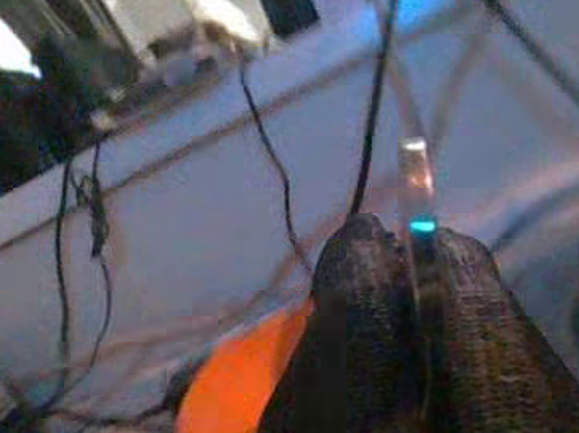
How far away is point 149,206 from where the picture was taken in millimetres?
556

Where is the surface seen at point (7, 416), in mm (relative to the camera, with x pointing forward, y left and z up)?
(560, 233, -166)

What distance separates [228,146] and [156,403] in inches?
8.91

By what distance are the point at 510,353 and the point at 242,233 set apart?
491mm

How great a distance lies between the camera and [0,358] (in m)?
0.611

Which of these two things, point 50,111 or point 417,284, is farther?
point 50,111

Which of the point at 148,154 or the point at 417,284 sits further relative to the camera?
the point at 148,154

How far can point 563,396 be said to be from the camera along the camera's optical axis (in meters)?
0.061

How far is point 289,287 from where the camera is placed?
55.5 centimetres

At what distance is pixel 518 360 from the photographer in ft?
0.207

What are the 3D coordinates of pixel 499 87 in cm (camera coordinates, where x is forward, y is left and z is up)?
(50.1, -16.7, 10.3)

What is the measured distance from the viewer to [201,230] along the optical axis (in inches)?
21.85

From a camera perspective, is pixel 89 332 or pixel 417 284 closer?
pixel 417 284

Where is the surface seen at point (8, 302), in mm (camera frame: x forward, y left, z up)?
(594, 246, -76)

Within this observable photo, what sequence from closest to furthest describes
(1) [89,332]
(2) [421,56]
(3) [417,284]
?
(3) [417,284] → (2) [421,56] → (1) [89,332]

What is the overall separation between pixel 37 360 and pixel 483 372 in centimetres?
60.5

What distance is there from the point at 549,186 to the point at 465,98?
0.333 feet

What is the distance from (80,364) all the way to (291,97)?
30.5cm

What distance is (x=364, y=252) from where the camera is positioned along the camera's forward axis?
0.086 metres

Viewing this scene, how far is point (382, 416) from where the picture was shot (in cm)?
6.0

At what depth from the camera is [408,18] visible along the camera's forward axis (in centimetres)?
48.7

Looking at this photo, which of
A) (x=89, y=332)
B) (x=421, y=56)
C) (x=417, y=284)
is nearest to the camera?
(x=417, y=284)

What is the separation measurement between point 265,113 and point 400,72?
0.368ft
